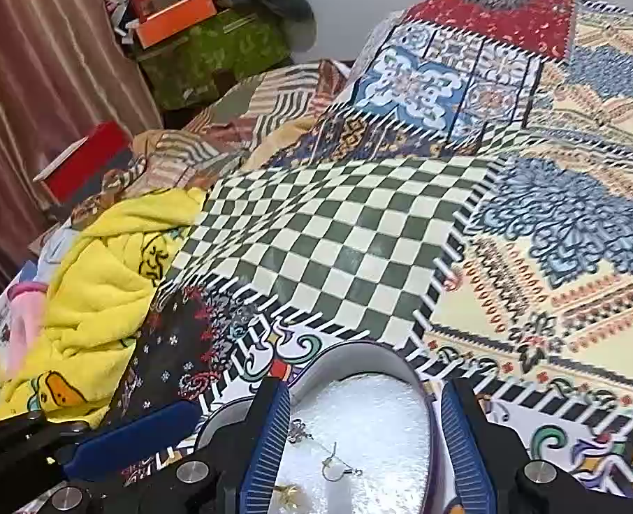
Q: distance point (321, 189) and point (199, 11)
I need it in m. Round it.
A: 1.33m
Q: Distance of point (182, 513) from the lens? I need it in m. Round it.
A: 0.06m
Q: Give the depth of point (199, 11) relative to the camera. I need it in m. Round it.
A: 1.27m
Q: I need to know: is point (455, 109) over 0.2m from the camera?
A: yep
